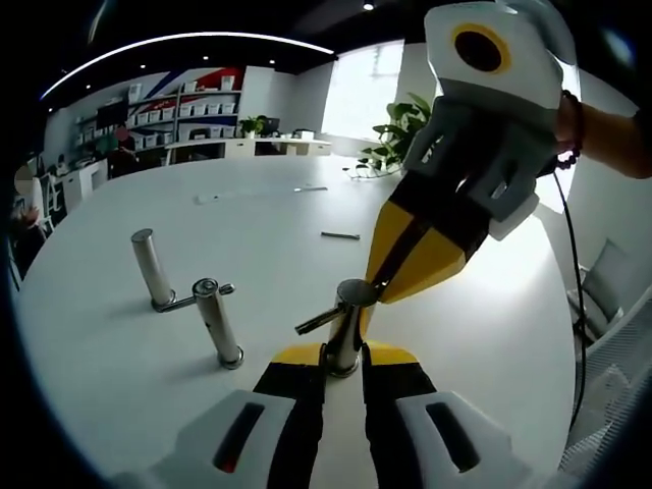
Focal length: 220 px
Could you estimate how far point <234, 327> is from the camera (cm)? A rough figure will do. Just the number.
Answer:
14
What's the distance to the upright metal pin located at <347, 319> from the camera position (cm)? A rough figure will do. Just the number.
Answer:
10
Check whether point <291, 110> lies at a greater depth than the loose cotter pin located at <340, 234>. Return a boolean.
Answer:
True
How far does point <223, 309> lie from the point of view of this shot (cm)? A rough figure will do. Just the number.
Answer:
9
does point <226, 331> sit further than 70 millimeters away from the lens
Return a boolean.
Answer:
True
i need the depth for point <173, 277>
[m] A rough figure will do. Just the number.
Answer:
0.16
